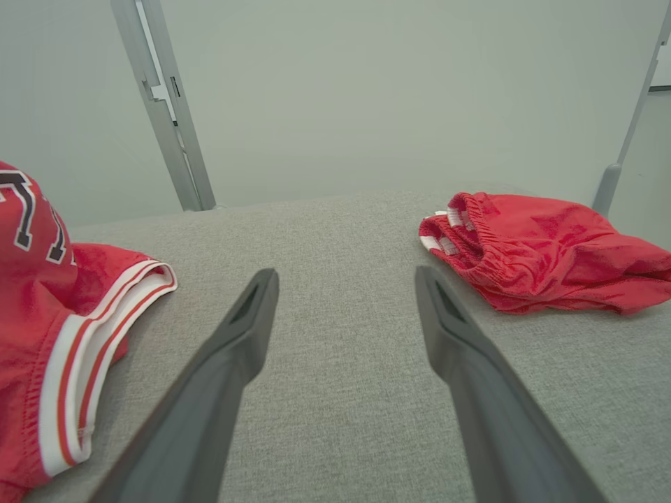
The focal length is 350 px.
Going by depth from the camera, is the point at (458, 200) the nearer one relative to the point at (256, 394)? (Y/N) N.
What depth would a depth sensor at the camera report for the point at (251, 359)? Around 8.4 centimeters.
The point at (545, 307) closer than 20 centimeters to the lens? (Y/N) N.
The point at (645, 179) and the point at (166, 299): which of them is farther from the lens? The point at (645, 179).
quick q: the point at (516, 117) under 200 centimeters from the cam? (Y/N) Y.
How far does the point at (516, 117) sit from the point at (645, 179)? Around 160.1 centimeters.
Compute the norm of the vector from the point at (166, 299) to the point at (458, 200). Around 26.4 centimeters.
